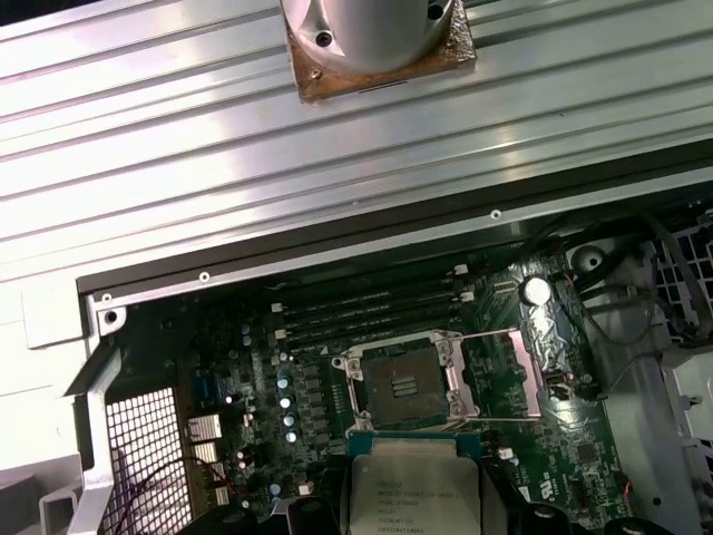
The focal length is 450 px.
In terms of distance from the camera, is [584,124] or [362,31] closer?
[362,31]

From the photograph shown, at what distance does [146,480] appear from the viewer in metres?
0.269

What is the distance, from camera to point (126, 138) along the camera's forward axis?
407 millimetres

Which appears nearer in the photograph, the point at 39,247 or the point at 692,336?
the point at 692,336

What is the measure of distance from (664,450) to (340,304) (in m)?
0.271

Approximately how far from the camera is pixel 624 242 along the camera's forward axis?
1.165 ft

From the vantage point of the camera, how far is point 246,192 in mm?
394

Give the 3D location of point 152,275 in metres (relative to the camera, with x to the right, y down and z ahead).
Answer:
(-0.098, 0.002, 0.211)

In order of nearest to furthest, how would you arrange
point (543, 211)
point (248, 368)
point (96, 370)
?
point (543, 211)
point (96, 370)
point (248, 368)

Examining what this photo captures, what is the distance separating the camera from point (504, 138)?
38.1cm

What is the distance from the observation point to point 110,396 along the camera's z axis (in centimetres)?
24.1

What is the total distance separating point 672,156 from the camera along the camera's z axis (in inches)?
7.71

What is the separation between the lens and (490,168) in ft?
1.247

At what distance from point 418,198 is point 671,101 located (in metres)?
0.231

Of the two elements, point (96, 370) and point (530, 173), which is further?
point (530, 173)

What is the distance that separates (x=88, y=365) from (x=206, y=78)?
29.5 cm

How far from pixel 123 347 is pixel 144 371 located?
0.124 ft

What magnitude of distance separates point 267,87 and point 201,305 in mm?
206

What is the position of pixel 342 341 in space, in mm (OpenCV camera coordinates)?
(-11, 54, 347)

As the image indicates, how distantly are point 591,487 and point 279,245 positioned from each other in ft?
0.956

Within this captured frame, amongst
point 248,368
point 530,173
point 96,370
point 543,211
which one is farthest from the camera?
point 530,173

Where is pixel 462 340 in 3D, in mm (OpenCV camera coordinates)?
(81, 52, 340)

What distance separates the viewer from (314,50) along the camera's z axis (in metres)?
0.372
